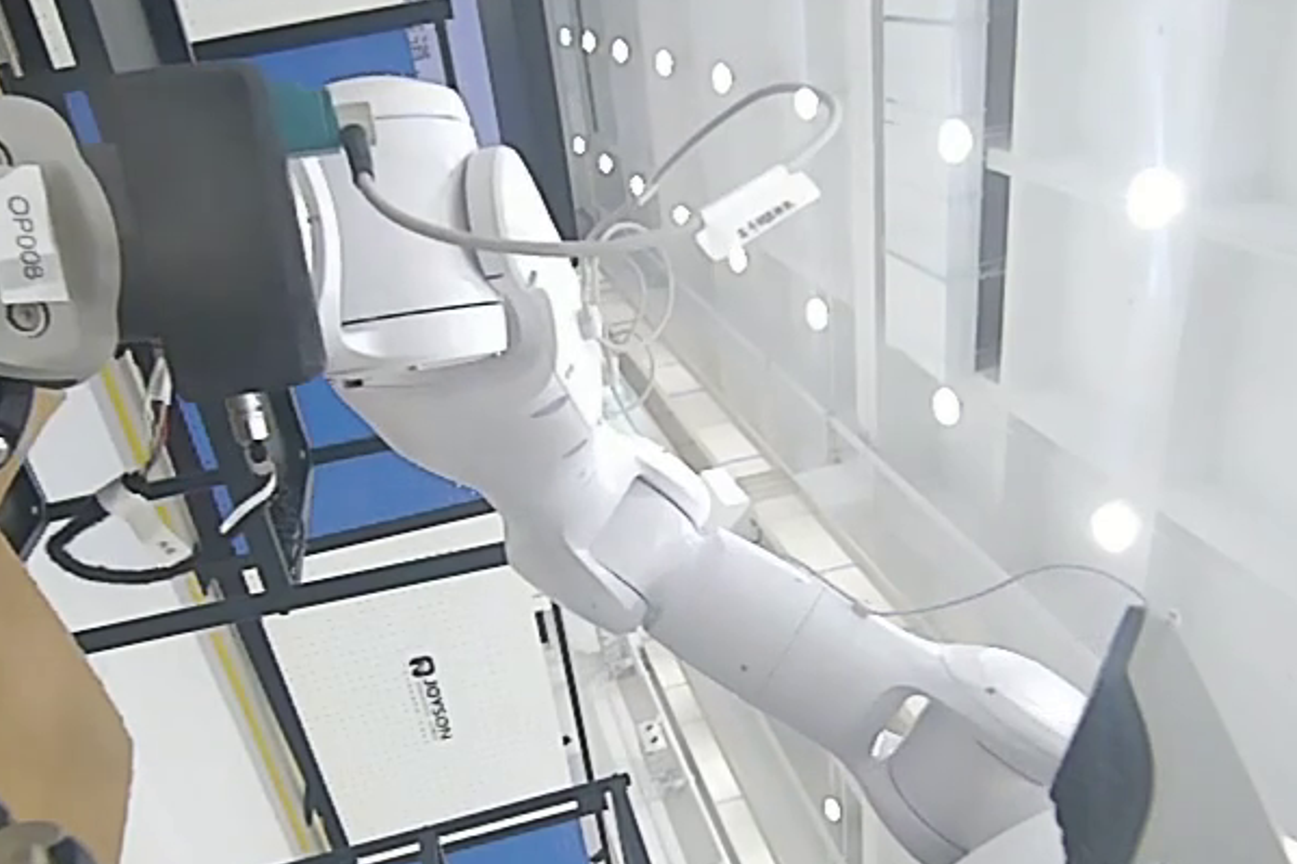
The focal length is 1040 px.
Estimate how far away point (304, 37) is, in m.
2.596
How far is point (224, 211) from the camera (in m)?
0.213
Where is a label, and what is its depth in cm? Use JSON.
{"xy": [9, 198], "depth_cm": 26.0}
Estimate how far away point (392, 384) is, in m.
0.405
